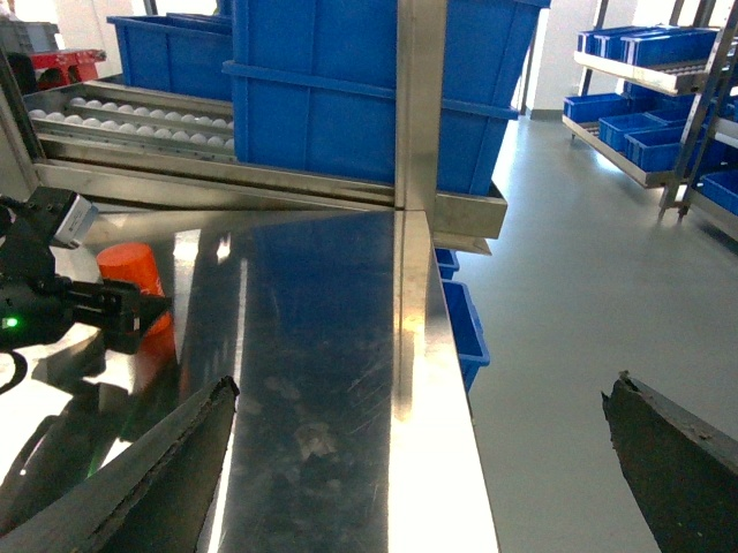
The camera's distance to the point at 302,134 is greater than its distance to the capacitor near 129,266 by 0.367 m.
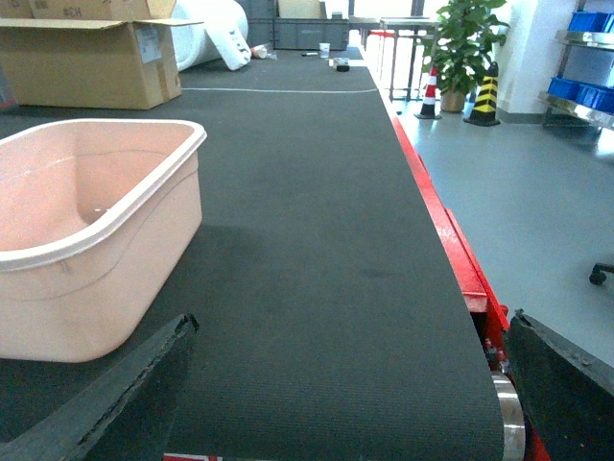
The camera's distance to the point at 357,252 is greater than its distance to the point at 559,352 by 0.443 m.
